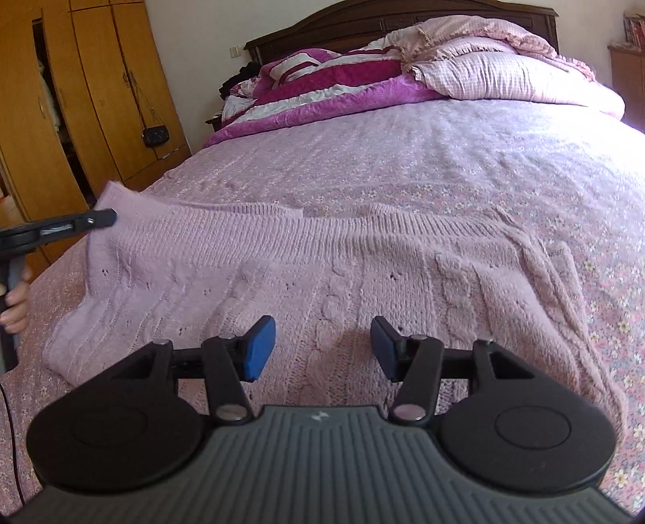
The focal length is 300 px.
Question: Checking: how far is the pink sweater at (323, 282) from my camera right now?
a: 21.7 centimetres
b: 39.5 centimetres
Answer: a: 21.7 centimetres

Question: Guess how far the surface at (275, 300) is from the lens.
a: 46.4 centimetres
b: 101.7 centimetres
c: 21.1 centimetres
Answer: c: 21.1 centimetres

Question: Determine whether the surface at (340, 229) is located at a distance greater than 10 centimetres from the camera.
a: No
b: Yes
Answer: b: Yes

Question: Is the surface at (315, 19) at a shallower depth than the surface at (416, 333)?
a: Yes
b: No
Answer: b: No

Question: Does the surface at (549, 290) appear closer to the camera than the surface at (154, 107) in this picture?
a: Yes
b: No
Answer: a: Yes

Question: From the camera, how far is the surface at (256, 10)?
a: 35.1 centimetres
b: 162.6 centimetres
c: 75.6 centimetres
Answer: b: 162.6 centimetres

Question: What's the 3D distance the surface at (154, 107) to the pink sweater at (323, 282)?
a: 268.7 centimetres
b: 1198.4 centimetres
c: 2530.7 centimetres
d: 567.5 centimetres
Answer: a: 268.7 centimetres

